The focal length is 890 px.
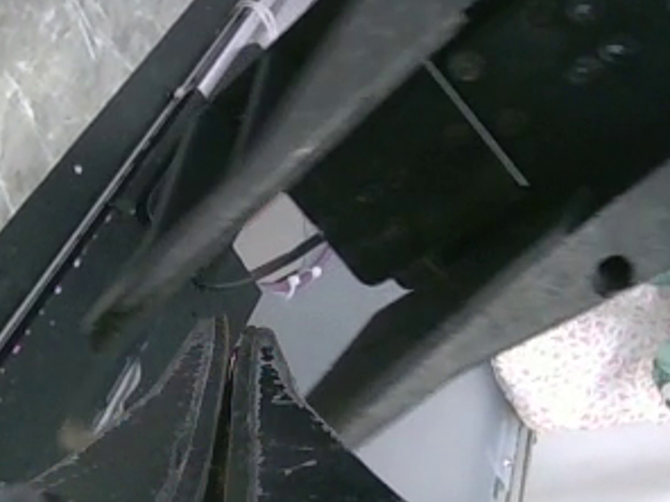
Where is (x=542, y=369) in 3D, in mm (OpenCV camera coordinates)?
(205, 118, 902)

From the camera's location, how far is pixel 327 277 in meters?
0.67

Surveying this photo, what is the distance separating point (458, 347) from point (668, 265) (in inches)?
1.64

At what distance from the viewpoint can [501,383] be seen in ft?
3.04

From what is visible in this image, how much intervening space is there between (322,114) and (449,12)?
2.9 cm

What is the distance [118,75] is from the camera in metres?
0.52

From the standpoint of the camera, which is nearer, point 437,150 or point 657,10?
point 657,10

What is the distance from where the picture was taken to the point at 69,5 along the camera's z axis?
1.615 feet

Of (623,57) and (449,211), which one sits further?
(449,211)

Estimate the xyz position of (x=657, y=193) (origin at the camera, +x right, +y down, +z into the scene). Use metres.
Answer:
(0.057, -0.010, 0.162)

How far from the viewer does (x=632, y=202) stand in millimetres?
162

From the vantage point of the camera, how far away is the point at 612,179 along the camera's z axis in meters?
0.17

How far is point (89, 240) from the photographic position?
47.2 centimetres

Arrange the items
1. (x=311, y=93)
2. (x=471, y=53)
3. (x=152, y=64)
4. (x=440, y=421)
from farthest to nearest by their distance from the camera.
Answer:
(x=440, y=421)
(x=152, y=64)
(x=471, y=53)
(x=311, y=93)

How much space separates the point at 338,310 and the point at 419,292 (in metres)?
0.49

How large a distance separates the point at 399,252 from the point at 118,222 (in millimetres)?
315

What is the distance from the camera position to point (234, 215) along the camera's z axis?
0.508ft

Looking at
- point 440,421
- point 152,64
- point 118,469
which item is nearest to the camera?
point 118,469

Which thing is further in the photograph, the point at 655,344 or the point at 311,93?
the point at 655,344

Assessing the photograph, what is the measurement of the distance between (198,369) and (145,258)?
0.04 metres

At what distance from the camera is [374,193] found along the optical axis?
8.06 inches

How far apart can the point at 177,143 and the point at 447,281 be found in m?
0.39

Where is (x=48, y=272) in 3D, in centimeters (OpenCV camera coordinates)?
(-14.6, 1.1, 44.3)
